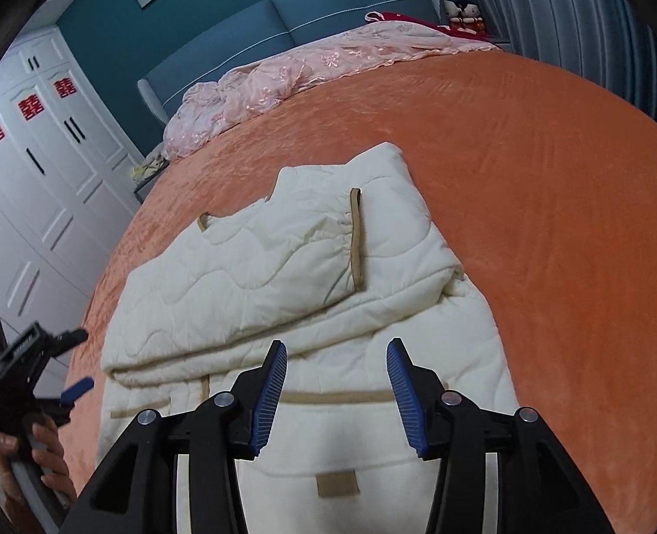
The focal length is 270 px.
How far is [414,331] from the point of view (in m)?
0.173

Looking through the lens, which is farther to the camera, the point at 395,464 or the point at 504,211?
the point at 504,211

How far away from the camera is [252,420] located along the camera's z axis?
6.9cm

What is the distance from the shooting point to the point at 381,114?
51.5cm

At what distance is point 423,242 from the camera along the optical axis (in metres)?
0.212

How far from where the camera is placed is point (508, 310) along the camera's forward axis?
0.597 feet

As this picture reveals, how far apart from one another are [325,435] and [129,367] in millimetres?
275

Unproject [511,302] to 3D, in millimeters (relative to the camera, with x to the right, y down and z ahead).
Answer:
(151, 27, 185)

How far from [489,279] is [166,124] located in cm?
191.1

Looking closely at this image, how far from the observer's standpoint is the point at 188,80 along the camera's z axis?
3.892ft

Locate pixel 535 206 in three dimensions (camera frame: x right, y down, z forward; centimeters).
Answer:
(22.8, -7.0, 22.9)

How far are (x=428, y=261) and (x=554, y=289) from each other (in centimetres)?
12.2

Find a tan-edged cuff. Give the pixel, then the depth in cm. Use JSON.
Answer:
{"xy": [356, 240], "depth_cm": 21.9}

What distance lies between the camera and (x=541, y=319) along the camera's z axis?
0.535ft

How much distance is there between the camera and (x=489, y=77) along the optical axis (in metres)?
0.511

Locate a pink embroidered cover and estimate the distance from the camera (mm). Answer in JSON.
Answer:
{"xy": [290, 70], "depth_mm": 954}

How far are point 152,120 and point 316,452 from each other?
2117 mm

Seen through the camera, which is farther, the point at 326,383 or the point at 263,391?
the point at 326,383

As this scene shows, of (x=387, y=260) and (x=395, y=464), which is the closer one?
(x=395, y=464)

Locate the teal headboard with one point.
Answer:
[229, 36]
